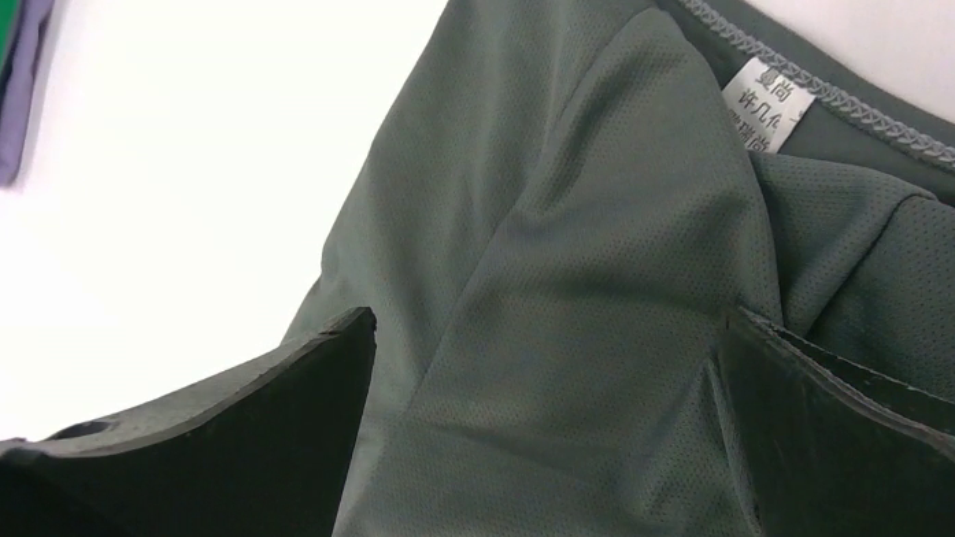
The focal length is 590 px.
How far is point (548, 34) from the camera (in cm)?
17.3
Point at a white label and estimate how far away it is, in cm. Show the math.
Pixel: (767, 103)
Edge pixels: (728, 84), (792, 130)
Span in pixels = √((792 - 728)² + (130 - 84)²) = 79 px
Actual span ≈ 2.0 cm
Distance = focal length × actual span / span in pixels = 590 × 2.0 / 79 = 14.9 cm
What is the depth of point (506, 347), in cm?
16.4
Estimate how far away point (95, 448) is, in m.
0.063
